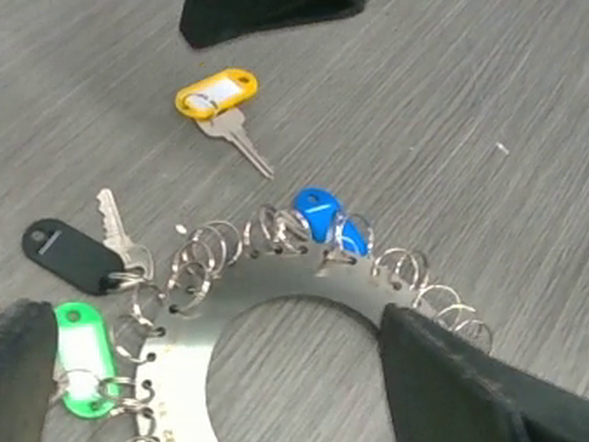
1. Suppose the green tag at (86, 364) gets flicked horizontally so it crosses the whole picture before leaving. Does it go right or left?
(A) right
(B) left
A
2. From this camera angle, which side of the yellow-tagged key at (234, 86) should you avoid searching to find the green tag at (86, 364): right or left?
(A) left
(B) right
B
